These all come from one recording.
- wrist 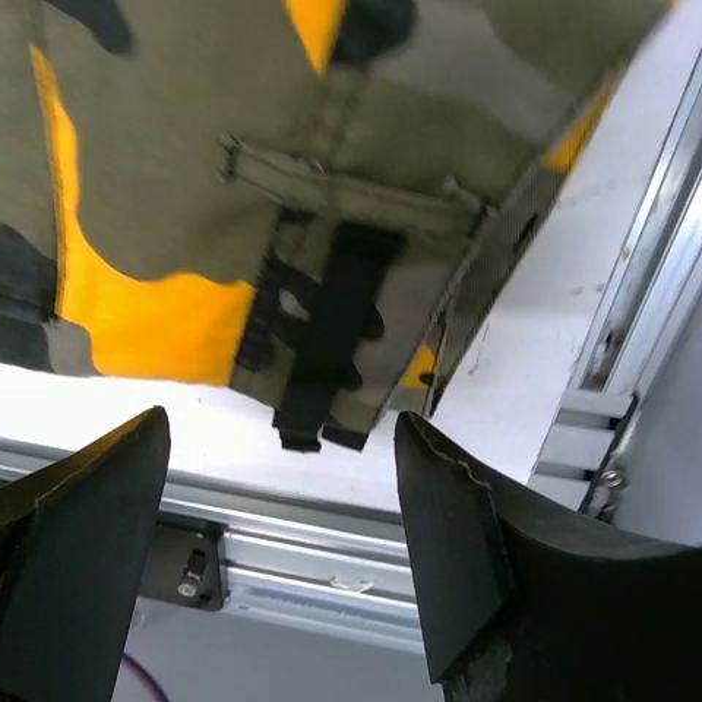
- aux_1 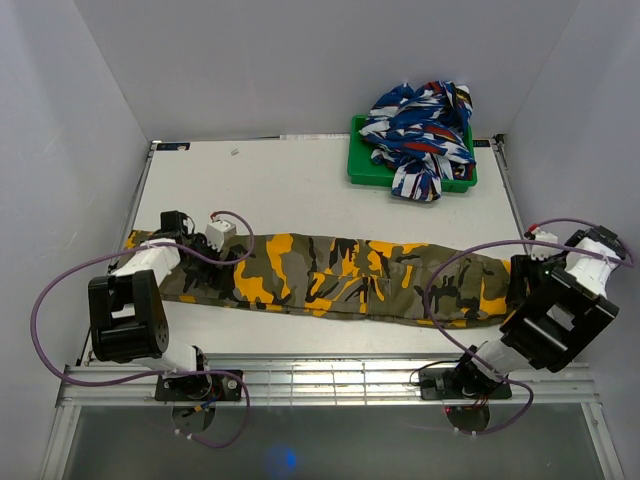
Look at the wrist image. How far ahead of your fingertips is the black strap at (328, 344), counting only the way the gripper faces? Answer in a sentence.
The forward offset of the black strap at (328, 344) from the gripper's fingertips along the tool axis is 1.0 inches.
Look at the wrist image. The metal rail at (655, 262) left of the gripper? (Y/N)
N
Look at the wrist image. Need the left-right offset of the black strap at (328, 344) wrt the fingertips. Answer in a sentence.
Taken left-right from the claw, the black strap at (328, 344) is located 0.5 inches right.
